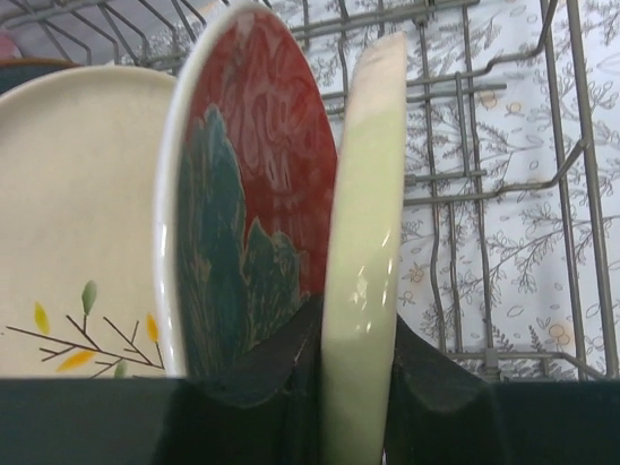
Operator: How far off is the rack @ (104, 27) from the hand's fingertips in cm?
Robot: 35.7 centimetres
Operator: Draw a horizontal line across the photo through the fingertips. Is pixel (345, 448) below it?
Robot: Yes
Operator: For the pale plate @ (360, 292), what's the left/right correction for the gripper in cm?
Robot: Right: 0.3 centimetres
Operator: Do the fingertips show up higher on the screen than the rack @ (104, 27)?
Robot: No
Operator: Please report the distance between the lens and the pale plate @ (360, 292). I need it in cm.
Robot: 8.3 centimetres
